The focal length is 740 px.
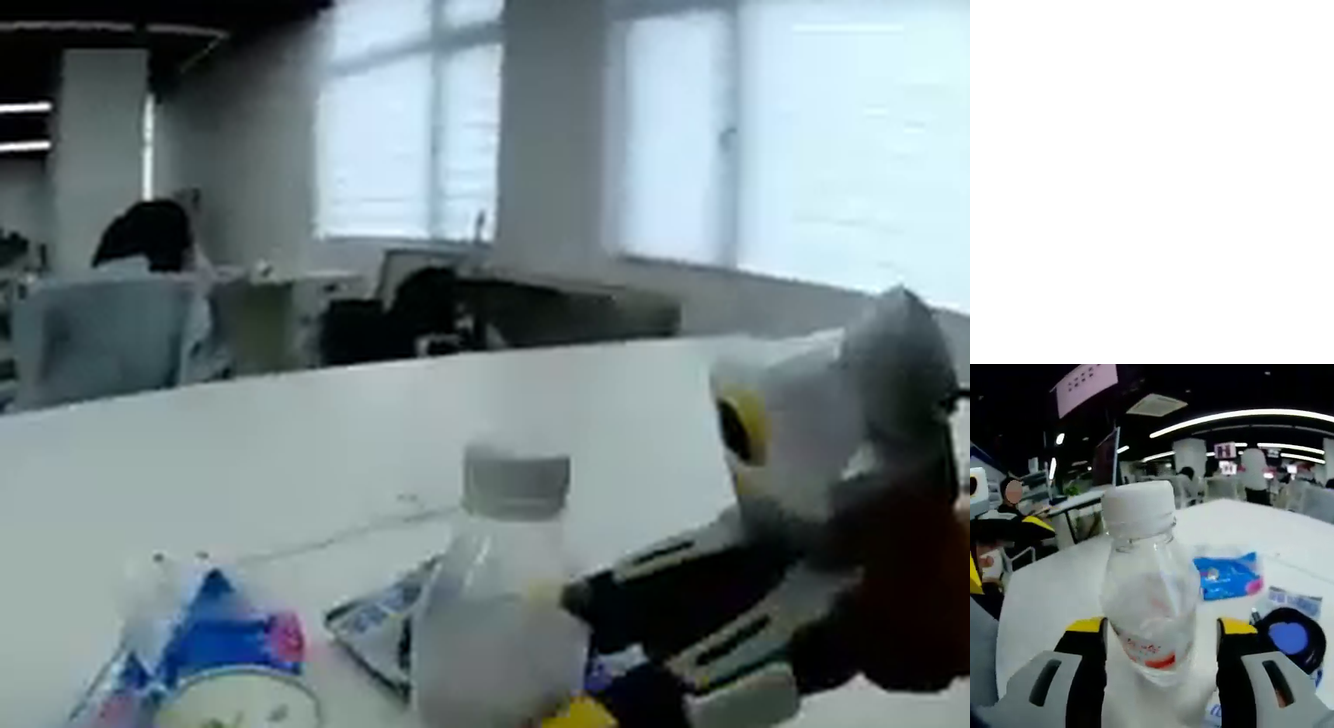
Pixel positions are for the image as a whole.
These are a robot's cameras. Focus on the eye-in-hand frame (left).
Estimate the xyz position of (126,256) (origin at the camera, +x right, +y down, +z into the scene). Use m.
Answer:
(-0.964, -0.325, 1.839)

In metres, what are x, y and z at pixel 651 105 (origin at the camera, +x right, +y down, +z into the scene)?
(0.692, -1.074, 2.870)

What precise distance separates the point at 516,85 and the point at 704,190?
114.3 centimetres

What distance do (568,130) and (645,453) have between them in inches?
104.28

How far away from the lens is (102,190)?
5.253 meters

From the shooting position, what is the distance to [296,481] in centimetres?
67.3

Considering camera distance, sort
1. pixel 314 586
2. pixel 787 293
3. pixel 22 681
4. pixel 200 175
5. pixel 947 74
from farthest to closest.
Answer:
pixel 200 175
pixel 787 293
pixel 947 74
pixel 314 586
pixel 22 681

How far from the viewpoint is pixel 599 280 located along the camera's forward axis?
3162 mm

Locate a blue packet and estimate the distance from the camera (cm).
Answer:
(182, 645), 32.9 cm

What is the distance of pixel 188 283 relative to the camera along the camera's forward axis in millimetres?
1605

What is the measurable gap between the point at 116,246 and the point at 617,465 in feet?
5.363

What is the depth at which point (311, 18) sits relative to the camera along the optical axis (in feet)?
15.615

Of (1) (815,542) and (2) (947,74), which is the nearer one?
(1) (815,542)

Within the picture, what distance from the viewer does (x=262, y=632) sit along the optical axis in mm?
388

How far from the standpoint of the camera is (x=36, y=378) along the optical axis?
1343 mm

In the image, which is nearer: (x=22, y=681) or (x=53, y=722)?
(x=53, y=722)

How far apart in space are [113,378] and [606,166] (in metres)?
2.230

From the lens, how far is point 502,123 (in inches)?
137.25
